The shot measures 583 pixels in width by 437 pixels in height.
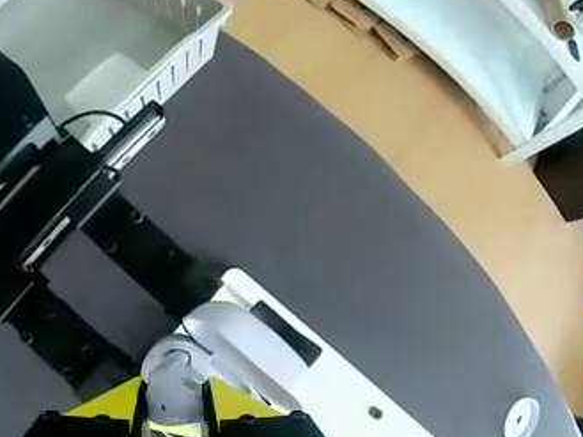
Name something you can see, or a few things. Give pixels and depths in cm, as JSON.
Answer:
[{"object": "case", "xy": [240, 340], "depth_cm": 10.4}, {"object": "earbud", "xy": [171, 363], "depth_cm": 10.4}, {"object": "basket", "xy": [87, 22], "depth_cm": 35.8}]

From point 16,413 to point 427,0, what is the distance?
1.73m

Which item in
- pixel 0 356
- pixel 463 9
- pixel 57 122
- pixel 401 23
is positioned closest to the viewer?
pixel 0 356

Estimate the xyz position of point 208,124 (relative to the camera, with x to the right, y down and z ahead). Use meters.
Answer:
(-0.078, -0.093, 0.355)

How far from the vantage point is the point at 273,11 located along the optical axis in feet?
4.28

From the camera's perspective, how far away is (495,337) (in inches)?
15.00

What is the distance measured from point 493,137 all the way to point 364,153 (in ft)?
4.35

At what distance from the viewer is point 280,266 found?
34.0 cm

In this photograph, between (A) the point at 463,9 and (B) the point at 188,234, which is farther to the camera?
(A) the point at 463,9

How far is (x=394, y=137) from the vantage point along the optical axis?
4.205ft

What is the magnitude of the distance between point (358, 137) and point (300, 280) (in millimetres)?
162

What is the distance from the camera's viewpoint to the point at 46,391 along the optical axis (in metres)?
0.27

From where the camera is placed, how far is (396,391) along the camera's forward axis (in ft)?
1.12

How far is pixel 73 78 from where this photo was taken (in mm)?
339

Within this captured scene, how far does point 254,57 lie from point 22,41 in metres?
0.29

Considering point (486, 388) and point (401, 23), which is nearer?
point (486, 388)

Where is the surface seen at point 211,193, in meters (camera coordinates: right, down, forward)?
(-0.073, -0.023, 0.340)

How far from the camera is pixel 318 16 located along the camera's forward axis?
1341 millimetres
